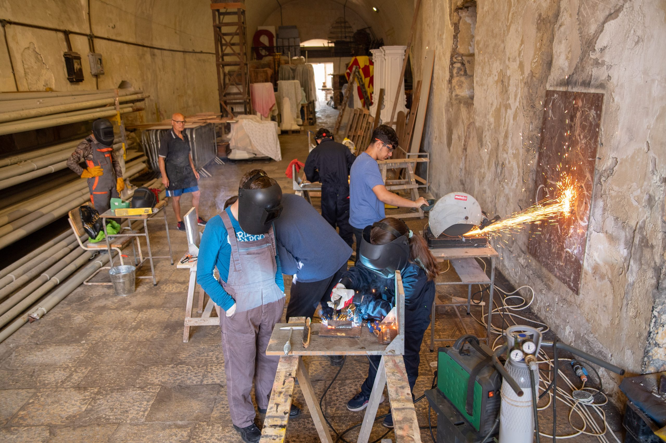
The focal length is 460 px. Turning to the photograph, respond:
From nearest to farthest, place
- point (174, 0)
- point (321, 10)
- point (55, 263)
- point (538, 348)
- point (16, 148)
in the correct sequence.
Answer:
point (538, 348) → point (55, 263) → point (16, 148) → point (174, 0) → point (321, 10)

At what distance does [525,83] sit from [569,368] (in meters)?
2.69

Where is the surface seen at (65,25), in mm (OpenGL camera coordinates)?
(-4662, 3413, -7969)

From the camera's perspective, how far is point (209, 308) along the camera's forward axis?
4.24 m

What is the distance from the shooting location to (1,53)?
6.38 metres

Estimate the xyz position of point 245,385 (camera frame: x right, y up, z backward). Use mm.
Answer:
(-551, -1042, -2895)

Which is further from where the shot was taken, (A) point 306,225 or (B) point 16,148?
(B) point 16,148

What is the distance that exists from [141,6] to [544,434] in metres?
12.1

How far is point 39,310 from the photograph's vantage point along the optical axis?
15.2 ft

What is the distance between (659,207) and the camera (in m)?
2.75

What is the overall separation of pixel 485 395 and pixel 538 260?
2.41 m

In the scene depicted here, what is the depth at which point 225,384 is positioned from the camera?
3.55m

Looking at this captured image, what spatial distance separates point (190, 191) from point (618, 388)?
587 centimetres

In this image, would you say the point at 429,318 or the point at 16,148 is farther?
the point at 16,148

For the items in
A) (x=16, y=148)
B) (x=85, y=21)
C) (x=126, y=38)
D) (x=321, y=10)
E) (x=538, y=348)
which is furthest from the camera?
(x=321, y=10)

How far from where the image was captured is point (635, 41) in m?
2.91

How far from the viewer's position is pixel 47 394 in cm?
353

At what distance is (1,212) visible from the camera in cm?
561

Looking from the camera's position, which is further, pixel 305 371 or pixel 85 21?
pixel 85 21

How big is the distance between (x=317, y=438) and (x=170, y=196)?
4911 mm

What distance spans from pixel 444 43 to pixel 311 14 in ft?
63.6

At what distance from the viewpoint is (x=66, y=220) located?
24.8ft

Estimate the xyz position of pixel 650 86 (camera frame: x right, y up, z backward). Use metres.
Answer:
(1.94, 0.82, -2.80)
